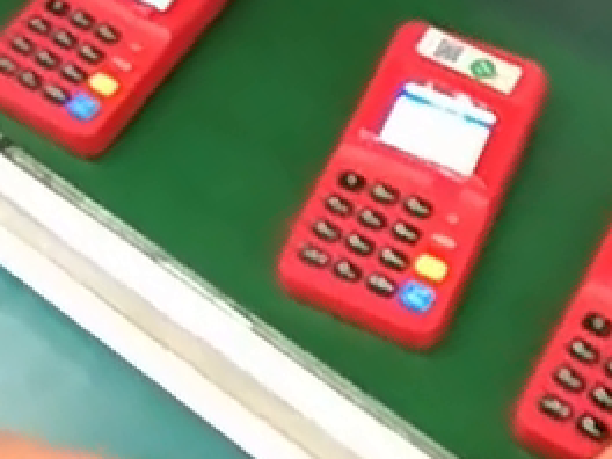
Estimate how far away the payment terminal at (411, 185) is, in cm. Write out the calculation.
Edges: (473, 39), (350, 322)
Actual span ≈ 11.6 cm
Apparent span = √((473 - 350)² + (322 - 39)²) = 309 px
Focal length ≈ 1380 px
Distance from the camera = focal length · actual span / apparent span = 1380 · 11.6 / 309 = 51.8 cm
